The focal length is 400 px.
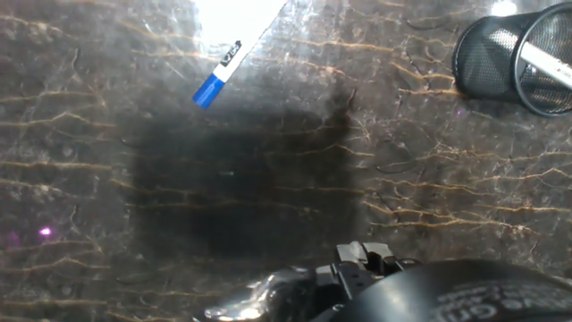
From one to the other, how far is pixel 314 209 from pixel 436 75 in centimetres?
18.4

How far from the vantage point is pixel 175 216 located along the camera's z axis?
0.408 m

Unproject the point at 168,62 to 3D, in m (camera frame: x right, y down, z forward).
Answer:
(-0.112, -0.092, 0.367)

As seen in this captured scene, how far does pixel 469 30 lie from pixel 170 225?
35.4cm

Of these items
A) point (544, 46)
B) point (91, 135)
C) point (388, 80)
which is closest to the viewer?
point (544, 46)

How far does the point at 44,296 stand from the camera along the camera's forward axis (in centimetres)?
41.1

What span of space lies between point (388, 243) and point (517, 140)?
0.178 metres

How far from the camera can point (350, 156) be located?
0.418 m

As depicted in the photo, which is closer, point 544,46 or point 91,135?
point 544,46

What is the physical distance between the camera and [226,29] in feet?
1.202

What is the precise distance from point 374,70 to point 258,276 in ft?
0.814

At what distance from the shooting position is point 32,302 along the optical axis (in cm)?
41.1

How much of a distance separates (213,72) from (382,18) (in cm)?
16.7

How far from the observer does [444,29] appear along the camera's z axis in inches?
15.57

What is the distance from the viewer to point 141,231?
1.337 ft

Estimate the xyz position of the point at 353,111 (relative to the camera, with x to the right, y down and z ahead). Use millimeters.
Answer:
(62, -52, 405)

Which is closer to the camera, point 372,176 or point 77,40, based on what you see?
point 77,40

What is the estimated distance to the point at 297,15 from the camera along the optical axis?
0.372 m

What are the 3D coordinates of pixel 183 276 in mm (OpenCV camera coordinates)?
(-114, 119, 428)

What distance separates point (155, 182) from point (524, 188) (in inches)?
15.71

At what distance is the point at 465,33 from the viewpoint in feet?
1.305

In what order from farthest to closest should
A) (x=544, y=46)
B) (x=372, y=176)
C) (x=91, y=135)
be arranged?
1. (x=372, y=176)
2. (x=91, y=135)
3. (x=544, y=46)
